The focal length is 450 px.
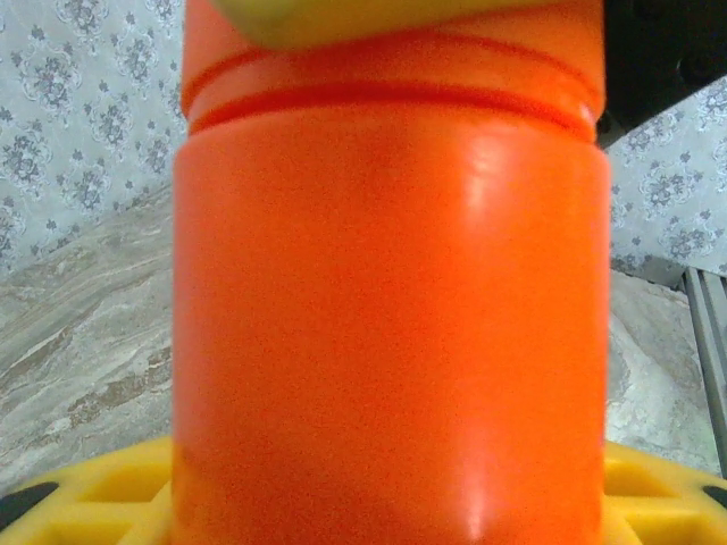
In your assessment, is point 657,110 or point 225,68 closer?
point 225,68

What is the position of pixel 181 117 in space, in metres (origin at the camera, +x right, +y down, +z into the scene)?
(-0.278, -0.230, 0.655)

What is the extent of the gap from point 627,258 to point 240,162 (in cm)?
73.1

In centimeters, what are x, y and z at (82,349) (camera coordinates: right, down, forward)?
(-26.5, 7.0, 40.7)

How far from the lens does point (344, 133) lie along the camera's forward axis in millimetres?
46

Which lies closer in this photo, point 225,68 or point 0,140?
point 225,68

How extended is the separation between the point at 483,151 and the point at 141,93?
65.1cm

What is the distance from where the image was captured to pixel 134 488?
7.0 cm

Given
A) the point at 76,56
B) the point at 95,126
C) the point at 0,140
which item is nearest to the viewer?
the point at 0,140

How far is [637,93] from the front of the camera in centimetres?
9.5

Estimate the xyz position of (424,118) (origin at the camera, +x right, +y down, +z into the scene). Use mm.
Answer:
(6, -16, 46)

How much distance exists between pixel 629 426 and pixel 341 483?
1.487 feet

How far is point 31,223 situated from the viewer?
49.5cm

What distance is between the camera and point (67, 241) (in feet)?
1.783

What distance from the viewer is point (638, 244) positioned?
0.644 m

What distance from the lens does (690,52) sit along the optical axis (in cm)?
8.3

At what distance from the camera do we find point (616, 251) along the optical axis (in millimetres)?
663

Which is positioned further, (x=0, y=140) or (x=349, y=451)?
(x=0, y=140)

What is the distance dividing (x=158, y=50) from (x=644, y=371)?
70.1 cm

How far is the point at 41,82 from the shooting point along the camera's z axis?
0.459 metres

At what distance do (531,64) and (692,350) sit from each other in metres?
0.581

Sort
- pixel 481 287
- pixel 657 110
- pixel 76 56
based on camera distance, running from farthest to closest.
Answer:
1. pixel 76 56
2. pixel 657 110
3. pixel 481 287
